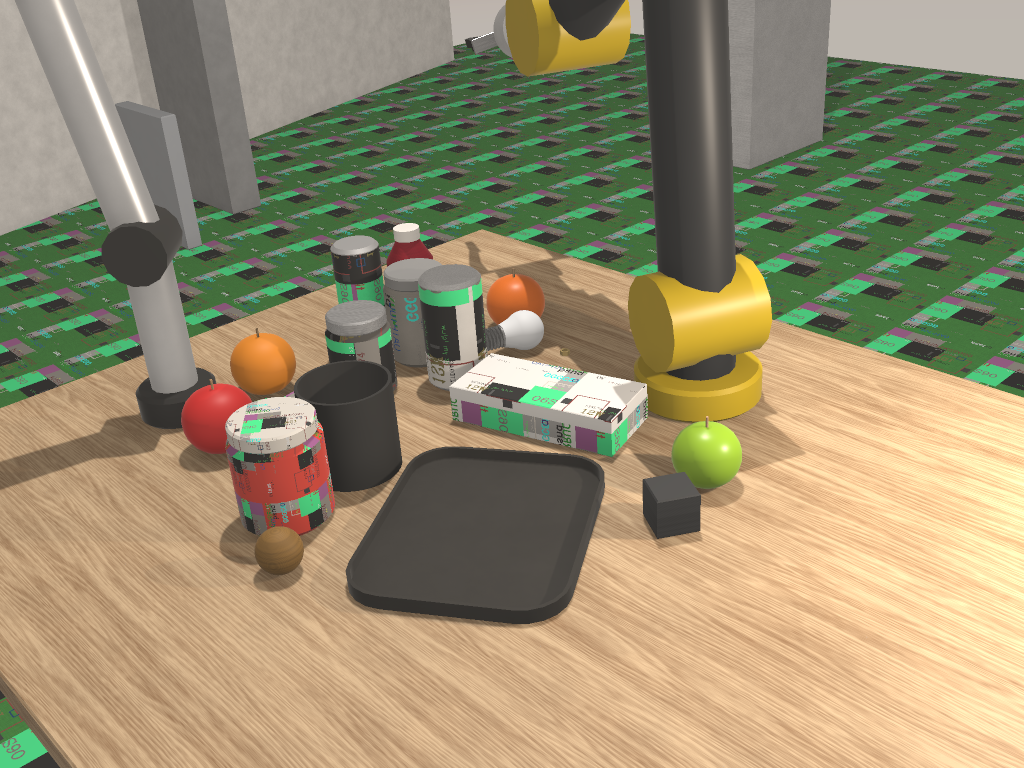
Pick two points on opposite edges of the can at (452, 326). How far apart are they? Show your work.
Physical span ≈ 6.5 cm
Edges: (423, 330), (484, 323)
Span in the image = √((484 − 423)² + (330 − 323)²) = 61 px
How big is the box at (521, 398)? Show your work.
Physical span ≈ 19.1 cm
Edges: (452, 385), (642, 422)
Span in the image = √((642 − 452)² + (422 − 385)²) = 194 px
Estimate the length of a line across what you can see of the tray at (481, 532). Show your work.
Physical span ≈ 19.1 cm
Edges: (374, 520), (588, 544)
Span in the image = √((588 − 374)² + (544 − 520)²) = 215 px
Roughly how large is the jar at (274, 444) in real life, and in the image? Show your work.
Physical span ≈ 11.4 cm
Edges: (267, 398), (288, 527)
Span in the image = √((288 − 267)² + (527 − 398)²) = 131 px
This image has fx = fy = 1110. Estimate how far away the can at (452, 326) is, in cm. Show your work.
Depth = focal length × physical span / span in the image = 1110 × 6.5 / 61 = 118.3 cm
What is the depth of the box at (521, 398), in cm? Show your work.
Depth = focal length × physical span / span in the image = 1110 × 19.1 / 194 = 109.3 cm
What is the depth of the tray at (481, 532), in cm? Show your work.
Depth = focal length × physical span / span in the image = 1110 × 19.1 / 215 = 98.6 cm
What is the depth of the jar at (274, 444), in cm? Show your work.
Depth = focal length × physical span / span in the image = 1110 × 11.4 / 131 = 96.6 cm
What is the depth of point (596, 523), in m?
0.95
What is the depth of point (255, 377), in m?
1.17
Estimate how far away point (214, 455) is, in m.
1.10
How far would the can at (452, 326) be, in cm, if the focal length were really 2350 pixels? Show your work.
Depth = focal length × physical span / span in the image = 2350 × 6.5 / 61 = 250.4 cm
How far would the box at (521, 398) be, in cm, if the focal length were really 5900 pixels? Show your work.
Depth = focal length × physical span / span in the image = 5900 × 19.1 / 194 = 580.9 cm
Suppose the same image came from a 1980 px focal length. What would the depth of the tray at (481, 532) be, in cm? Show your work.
Depth = focal length × physical span / span in the image = 1980 × 19.1 / 215 = 175.9 cm
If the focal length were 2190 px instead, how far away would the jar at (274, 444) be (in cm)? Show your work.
Depth = focal length × physical span / span in the image = 2190 × 11.4 / 131 = 190.6 cm
